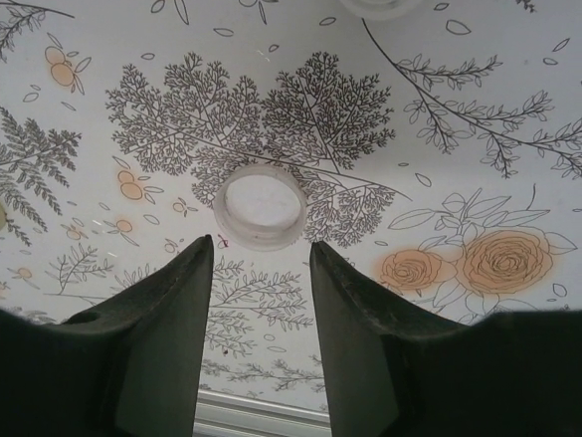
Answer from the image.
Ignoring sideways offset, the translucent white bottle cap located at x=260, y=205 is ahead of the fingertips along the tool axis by 0.034 m.
